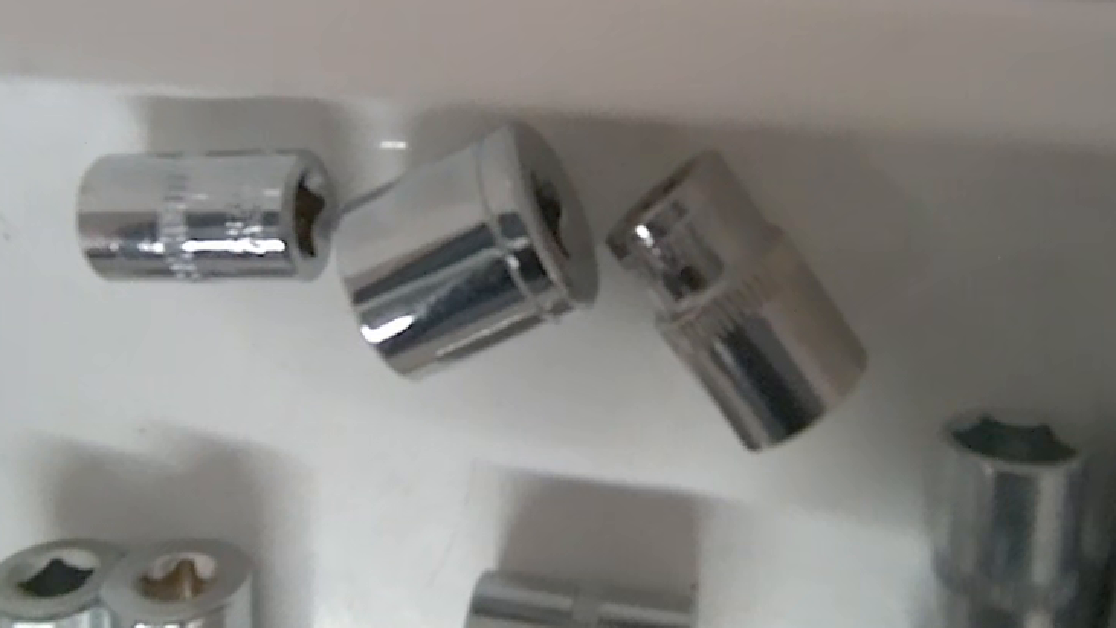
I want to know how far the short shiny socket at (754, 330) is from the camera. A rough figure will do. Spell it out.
ten centimetres
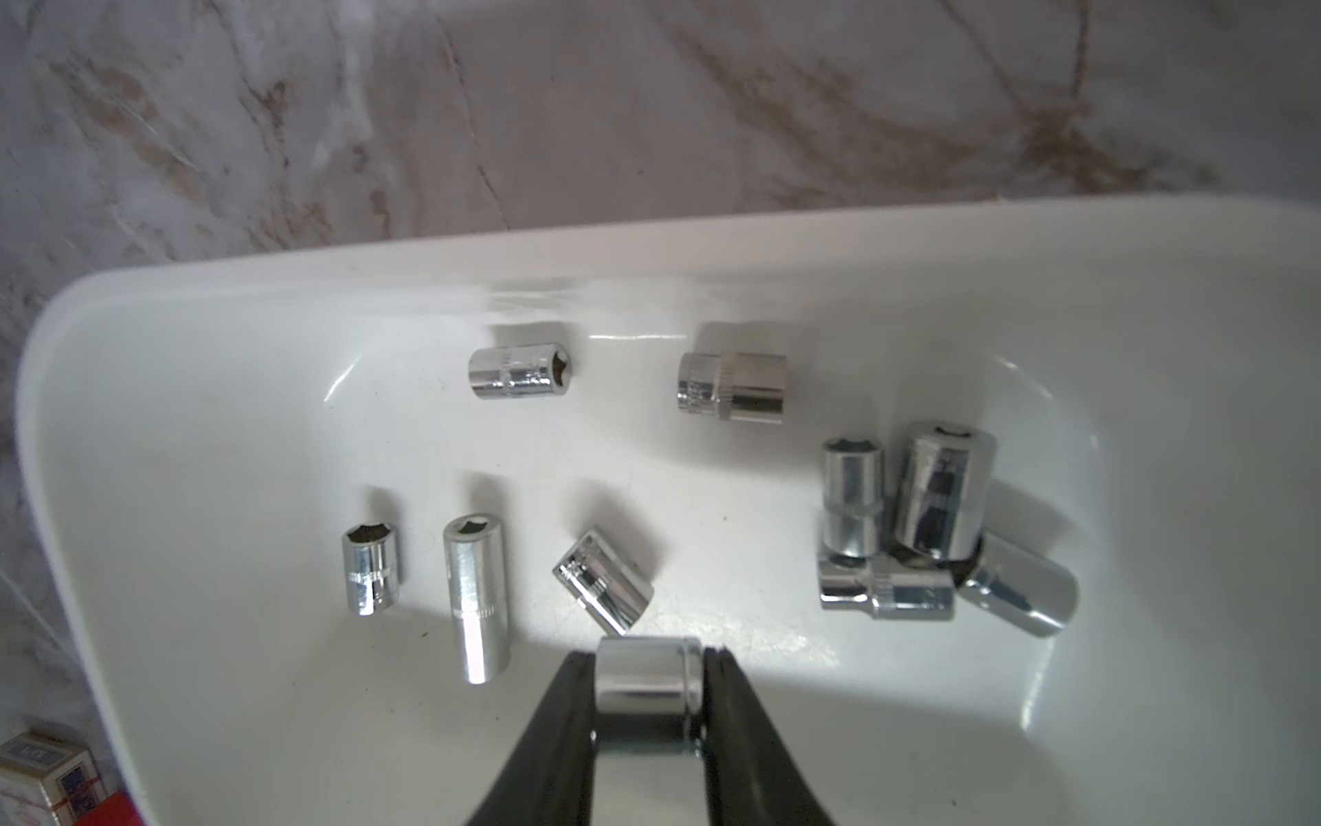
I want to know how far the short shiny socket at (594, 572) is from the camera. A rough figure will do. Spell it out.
thirteen centimetres
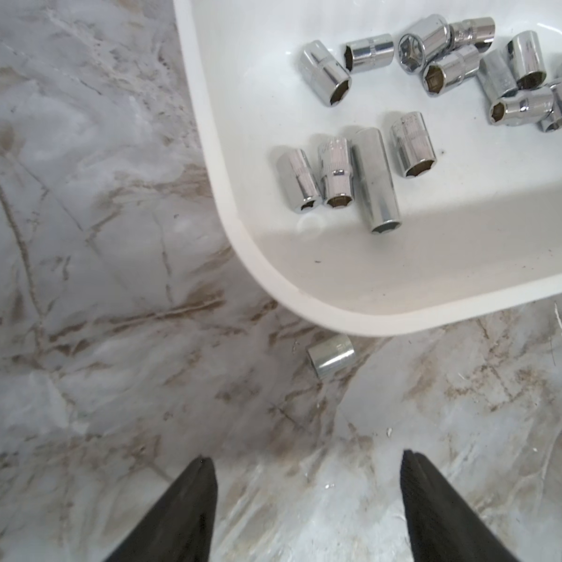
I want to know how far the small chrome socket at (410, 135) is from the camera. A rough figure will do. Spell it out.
sixteen centimetres
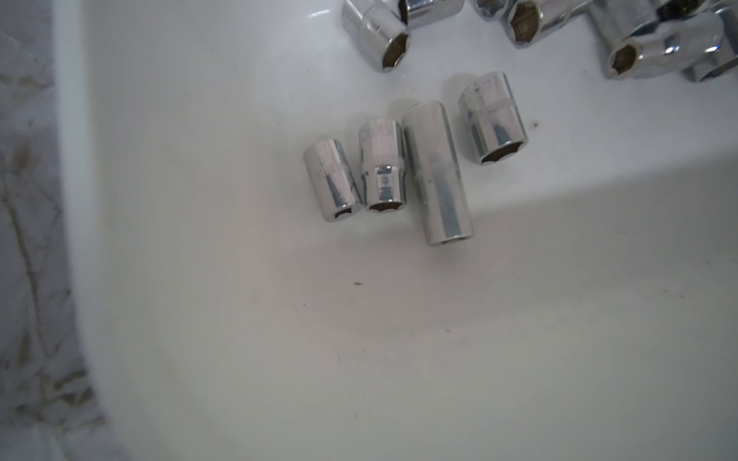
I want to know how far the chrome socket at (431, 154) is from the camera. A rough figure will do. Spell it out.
nine centimetres
